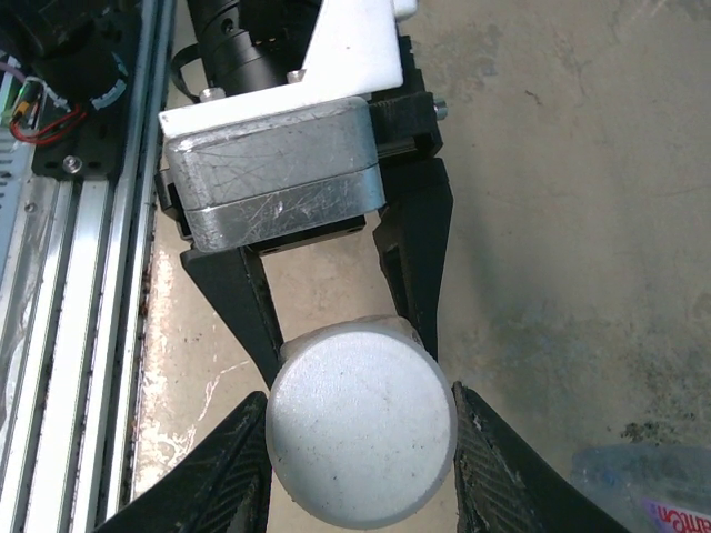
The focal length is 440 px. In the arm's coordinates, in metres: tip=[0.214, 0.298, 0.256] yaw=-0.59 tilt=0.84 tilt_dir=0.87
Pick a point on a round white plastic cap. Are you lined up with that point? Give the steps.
Round white plastic cap: pixel (361, 415)
Where the gripper would land, going straight down: (362, 412)
Offset right in the image ≈ -0.002 m
Offset up in the image ≈ -0.001 m
Image right, in the arm's axes = (cos(yaw), sin(yaw)) = (cos(-0.59), sin(-0.59)) = (0.831, -0.556)
Image up, in the arm's axes = (-sin(yaw), cos(yaw)) = (0.556, 0.831)
Move = offset right · image right + offset up · image up = -0.002 · (0.831, -0.556) + (-0.001) · (0.556, 0.831) = (-0.002, 0.000) m
Target = tip + move = (0.214, 0.298) + (-0.002, 0.000) = (0.212, 0.298) m
Distance to move = √((-0.002)² + 0.000²) = 0.002 m
Lined up (within 0.02 m)? 0.002 < 0.02, so yes
